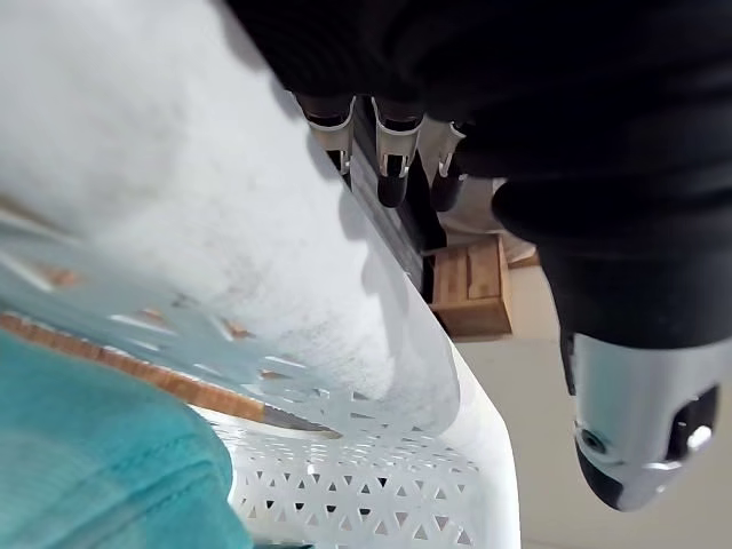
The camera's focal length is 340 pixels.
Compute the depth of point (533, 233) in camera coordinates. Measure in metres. 0.060
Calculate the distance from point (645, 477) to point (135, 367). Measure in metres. 0.134
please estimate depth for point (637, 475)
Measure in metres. 0.090
